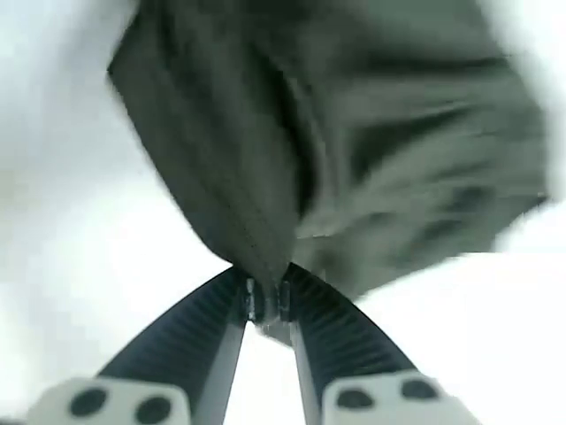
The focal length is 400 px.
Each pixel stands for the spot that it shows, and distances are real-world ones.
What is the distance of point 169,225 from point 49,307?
7.8 centimetres

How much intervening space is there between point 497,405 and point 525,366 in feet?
0.109

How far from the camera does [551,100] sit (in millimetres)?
207

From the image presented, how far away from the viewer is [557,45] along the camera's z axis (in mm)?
201

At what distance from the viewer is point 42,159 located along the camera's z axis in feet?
0.632

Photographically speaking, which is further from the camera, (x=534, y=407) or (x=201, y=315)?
(x=534, y=407)

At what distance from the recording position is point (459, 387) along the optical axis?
259mm

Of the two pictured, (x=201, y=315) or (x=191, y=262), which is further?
(x=191, y=262)

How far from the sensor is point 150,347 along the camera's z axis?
89mm

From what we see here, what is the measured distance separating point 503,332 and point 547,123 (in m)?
0.129

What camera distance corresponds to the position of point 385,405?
0.070m

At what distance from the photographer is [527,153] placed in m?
0.202

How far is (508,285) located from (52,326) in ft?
0.853

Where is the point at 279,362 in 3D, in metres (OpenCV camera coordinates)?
(0.001, 0.092, 0.238)

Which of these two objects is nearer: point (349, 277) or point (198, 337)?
point (198, 337)

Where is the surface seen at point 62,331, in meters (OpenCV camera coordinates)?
(-0.117, 0.068, 0.218)

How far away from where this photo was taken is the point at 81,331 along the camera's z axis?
0.219m

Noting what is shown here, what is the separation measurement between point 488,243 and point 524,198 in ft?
0.096

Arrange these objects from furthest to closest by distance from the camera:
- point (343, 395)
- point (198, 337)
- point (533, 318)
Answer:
point (533, 318)
point (198, 337)
point (343, 395)

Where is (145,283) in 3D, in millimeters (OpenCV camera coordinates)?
(-71, 41, 215)

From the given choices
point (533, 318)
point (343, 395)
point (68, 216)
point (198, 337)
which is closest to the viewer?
point (343, 395)

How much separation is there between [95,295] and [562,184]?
0.856 feet

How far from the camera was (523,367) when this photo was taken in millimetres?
261
